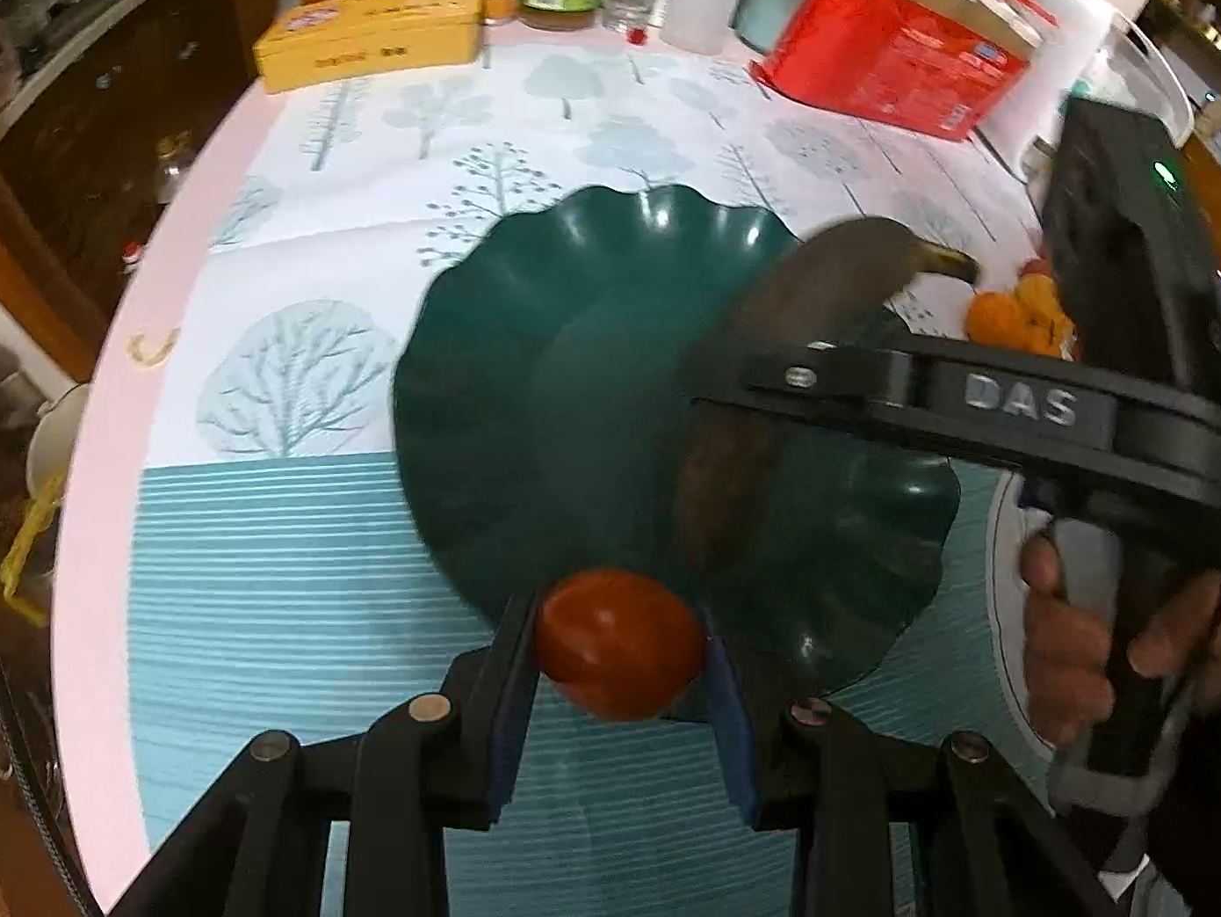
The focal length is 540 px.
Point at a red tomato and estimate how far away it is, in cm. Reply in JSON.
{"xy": [617, 644], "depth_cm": 10.1}
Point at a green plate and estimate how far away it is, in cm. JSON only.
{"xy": [538, 402], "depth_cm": 21.0}
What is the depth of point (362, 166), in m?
0.261
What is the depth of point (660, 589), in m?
0.112
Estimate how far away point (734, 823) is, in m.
0.167
